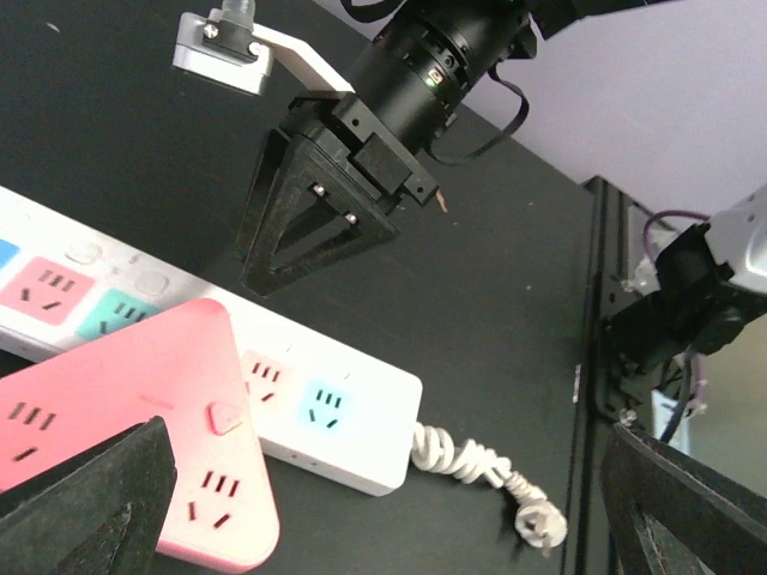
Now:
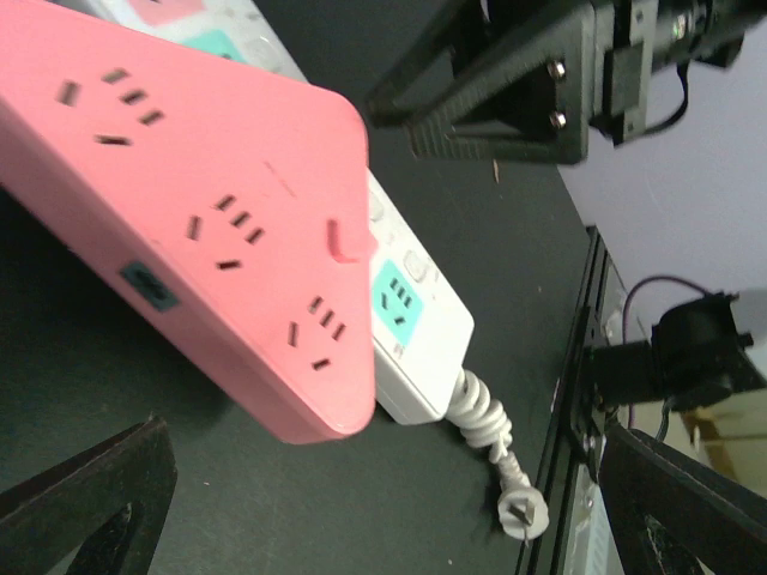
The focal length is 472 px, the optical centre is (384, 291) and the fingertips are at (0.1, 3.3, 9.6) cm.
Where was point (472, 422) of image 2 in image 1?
[447, 468]
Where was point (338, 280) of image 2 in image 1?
[225, 449]
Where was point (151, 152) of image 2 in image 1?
[52, 445]
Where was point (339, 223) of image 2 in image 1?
[216, 403]
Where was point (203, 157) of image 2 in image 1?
[91, 425]
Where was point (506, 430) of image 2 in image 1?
[490, 461]
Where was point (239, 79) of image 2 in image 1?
[107, 351]
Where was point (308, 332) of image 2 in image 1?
[205, 503]
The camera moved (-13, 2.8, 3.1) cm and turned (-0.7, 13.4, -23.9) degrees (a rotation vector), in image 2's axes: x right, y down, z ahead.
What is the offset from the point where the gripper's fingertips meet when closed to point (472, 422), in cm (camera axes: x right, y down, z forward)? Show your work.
Same point in image 1: (447, 468)
Lens distortion: small
Corrected for the turn = (447, 468) rotated by (0.7, -13.4, 23.9) degrees = (262, 452)
Shift in x = 262 - 472 = -210 px
Pixels from centre = 262 - 384 = -122 px
Depth = (focal length * move right - pixels from centre * move ahead) / shift = (472 * (-13) - (-122) * 3.1) / (-210) = (-6136 - (-378.2)) / (-210) = -5757.8 / (-210) = 27.4 cm
Right of the camera = (x - centre x) * depth / focal length = (472 - 384) * 27.4 / 472 = 5.1 cm
Down from the camera = (y - centre y) * depth / focal length = (422 - 291) * 27.4 / 472 = 7.6 cm
Offset = (right, down, depth) - fingertips = (5.1, 7.6, 27.4) - (0.1, 3.3, 9.6) = (5.0, 4.3, 17.8) cm
Between the fingers? no
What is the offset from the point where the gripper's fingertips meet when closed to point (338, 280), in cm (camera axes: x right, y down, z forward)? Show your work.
Same point in image 1: (225, 449)
Lens distortion: small
Corrected for the turn = (225, 449) rotated by (0.7, -13.4, 23.9) degrees = (34, 351)
Shift in x = 34 - 338 = -304 px
Pixels from centre = 34 - 384 = -350 px
Depth = (focal length * move right - pixels from centre * move ahead) / shift = (472 * (-13) - (-350) * 3.1) / (-304) = (-6136 - (-1085)) / (-304) = -5051 / (-304) = 16.6 cm
Right of the camera = (x - centre x) * depth / focal length = (338 - 384) * 16.6 / 472 = -1.6 cm
Down from the camera = (y - centre y) * depth / focal length = (280 - 291) * 16.6 / 472 = -0.4 cm
Offset = (right, down, depth) - fingertips = (-1.6, -0.4, 16.6) - (0.1, 3.3, 9.6) = (-1.7, -3.7, 7.0) cm
Between the fingers? no
